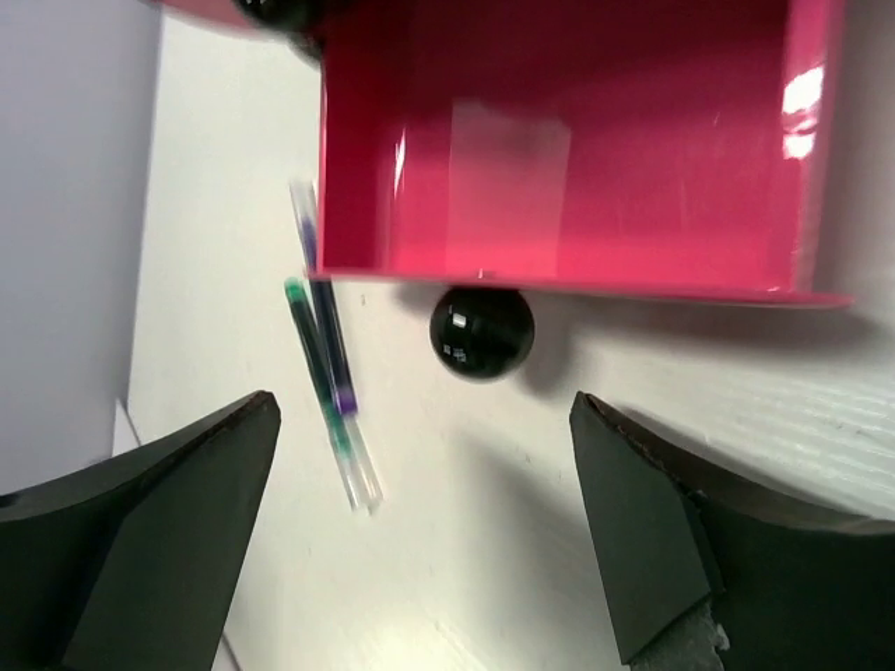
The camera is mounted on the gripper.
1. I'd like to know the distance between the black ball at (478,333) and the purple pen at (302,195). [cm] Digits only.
21.7
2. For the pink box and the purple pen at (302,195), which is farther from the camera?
purple pen
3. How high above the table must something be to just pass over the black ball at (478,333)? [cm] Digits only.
3.8
